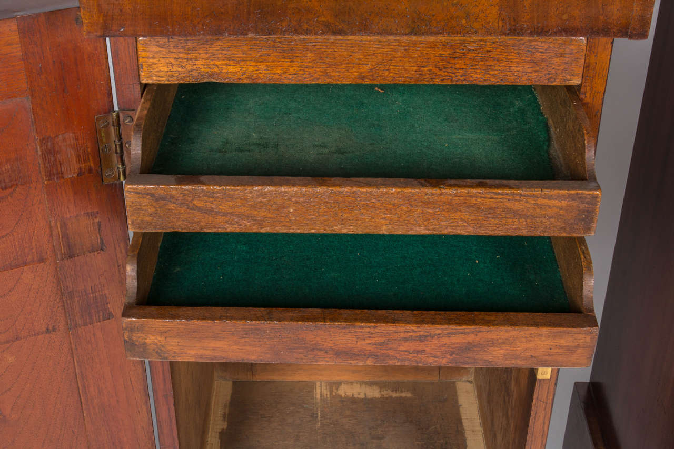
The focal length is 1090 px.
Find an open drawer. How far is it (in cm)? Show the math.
Location: (364, 160)
Endpoints: (131, 157), (593, 160)
Apparent size = sqrt((593 - 131)^2 + (160 - 157)^2) = 462 px
Physical size ≈ 42.9 cm
Depth = focal length * physical size / apparent size = 1090 * 42.9 / 462 = 101.2 cm
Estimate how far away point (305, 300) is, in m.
1.025
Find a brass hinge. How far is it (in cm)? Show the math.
Location: (115, 143)
Endpoints: (111, 182), (117, 110)
Apparent size = sqrt((117 - 111)^2 + (182 - 110)^2) = 72 px
Physical size ≈ 7.0 cm
Depth = focal length * physical size / apparent size = 1090 * 7.0 / 72 = 106.0 cm
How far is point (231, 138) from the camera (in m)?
1.043
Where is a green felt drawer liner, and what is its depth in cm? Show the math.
Location: (357, 273)
Endpoints: (155, 269), (559, 276)
Apparent size = sqrt((559 - 155)^2 + (276 - 269)^2) = 404 px
Physical size ≈ 38.8 cm
Depth = focal length * physical size / apparent size = 1090 * 38.8 / 404 = 104.7 cm
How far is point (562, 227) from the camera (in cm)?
95.2
